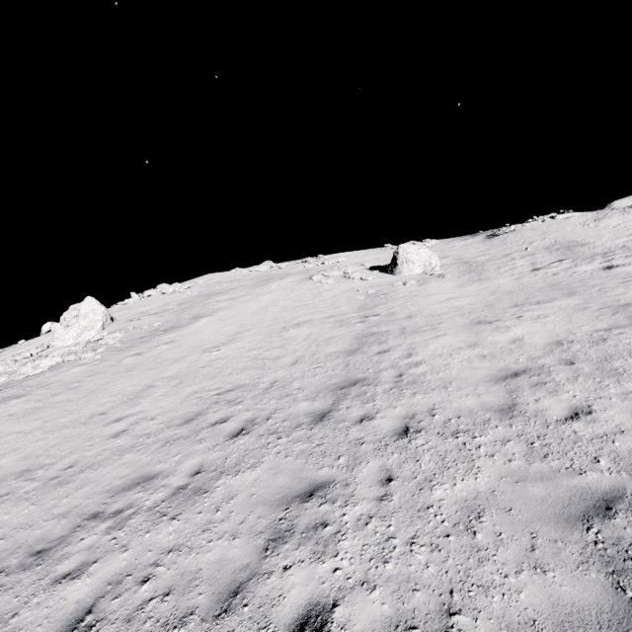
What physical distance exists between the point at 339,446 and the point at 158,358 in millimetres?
11921

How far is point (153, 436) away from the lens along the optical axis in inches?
349

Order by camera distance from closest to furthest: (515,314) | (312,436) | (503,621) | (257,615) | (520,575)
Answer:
(503,621) < (520,575) < (257,615) < (312,436) < (515,314)

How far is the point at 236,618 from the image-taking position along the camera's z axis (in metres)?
3.81

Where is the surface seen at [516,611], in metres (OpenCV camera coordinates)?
(2.05, 3.01, 3.22)

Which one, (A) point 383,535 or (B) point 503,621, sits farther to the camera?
(A) point 383,535

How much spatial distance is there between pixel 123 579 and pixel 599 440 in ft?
25.4

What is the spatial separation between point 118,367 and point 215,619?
46.7ft

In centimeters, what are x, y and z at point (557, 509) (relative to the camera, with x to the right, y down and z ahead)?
(321, 256, 420)

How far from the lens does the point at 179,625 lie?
12.7 ft

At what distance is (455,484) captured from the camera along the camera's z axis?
16.4ft

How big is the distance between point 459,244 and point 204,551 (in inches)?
1332

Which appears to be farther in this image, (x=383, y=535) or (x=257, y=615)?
(x=383, y=535)

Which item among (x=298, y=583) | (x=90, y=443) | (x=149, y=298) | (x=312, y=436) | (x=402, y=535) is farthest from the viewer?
(x=149, y=298)

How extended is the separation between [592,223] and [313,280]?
23.5m

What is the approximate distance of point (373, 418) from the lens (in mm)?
7359

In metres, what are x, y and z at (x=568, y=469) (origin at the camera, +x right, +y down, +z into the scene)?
(3.81, 2.32, 4.77)

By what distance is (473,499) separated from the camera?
4676 mm

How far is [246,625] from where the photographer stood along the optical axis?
12.2ft

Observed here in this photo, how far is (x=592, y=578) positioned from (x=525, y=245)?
1092 inches

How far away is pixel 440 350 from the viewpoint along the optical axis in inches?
407

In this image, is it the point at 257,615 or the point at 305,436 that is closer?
the point at 257,615

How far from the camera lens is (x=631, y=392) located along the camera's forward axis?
619 cm
